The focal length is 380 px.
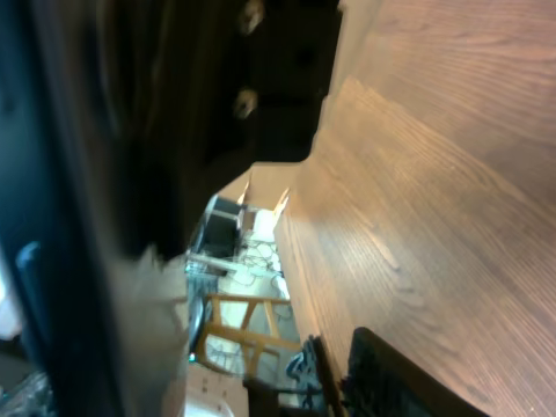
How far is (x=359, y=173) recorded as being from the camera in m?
0.67

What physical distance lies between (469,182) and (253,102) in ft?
1.31

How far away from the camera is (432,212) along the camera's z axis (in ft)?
1.57

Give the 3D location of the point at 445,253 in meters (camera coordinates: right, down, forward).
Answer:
(0.188, 0.051, 0.445)

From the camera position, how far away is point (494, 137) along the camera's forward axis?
0.43 m

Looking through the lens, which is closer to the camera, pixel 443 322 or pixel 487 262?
pixel 487 262

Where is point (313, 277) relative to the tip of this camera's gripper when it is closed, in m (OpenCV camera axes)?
(0.074, 0.096, 0.627)

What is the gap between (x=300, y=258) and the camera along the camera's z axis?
794mm

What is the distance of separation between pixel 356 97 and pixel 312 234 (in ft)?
0.94

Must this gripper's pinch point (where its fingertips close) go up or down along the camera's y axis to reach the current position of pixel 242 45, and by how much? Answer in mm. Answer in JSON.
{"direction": "up", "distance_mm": 78}

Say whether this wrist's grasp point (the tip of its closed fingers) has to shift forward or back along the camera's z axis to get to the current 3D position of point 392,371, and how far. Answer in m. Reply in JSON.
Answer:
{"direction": "back", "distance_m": 0.022}

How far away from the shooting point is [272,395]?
479 mm

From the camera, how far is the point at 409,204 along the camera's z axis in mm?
526

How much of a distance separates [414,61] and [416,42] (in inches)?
1.45

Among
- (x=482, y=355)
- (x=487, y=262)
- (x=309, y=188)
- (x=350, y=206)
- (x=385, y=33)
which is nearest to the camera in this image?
(x=482, y=355)

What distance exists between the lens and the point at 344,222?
2.209 feet

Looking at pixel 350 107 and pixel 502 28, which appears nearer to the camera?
pixel 502 28

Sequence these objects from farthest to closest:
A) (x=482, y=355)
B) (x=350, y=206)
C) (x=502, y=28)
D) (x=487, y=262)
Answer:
1. (x=350, y=206)
2. (x=502, y=28)
3. (x=487, y=262)
4. (x=482, y=355)

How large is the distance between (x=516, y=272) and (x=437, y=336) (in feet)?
0.36

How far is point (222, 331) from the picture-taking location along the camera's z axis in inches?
87.35

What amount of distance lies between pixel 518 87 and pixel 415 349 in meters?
0.30

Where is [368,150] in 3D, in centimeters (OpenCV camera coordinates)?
(15.4, -10.0, 66.3)

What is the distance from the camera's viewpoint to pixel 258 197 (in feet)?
3.19

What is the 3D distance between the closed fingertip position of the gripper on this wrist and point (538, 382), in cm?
33.0

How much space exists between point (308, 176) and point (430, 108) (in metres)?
0.37

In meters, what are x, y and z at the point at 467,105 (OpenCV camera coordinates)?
(0.228, -0.125, 0.478)

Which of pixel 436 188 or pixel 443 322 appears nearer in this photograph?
pixel 443 322
